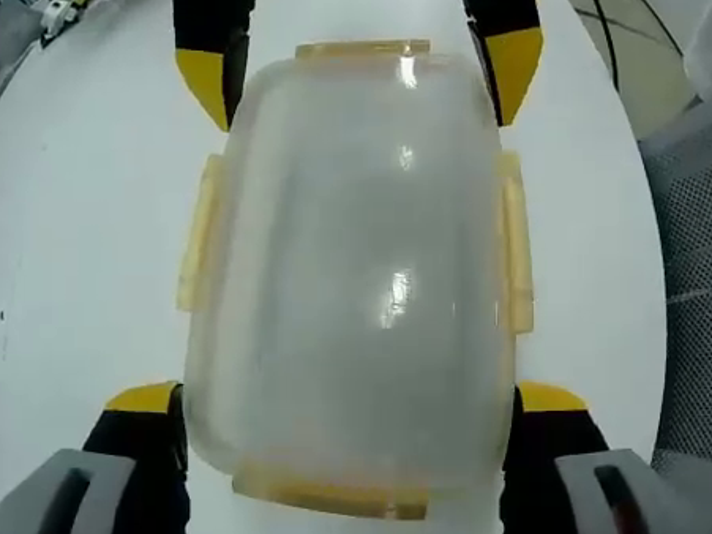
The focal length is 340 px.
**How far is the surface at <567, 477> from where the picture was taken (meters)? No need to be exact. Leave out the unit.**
0.05

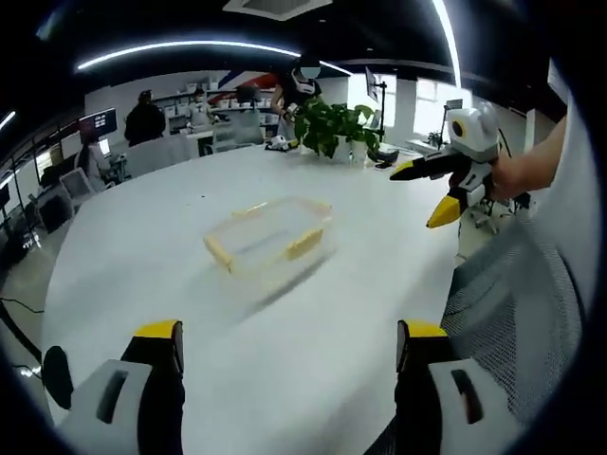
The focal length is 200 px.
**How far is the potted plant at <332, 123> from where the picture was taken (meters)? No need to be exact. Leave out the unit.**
0.70

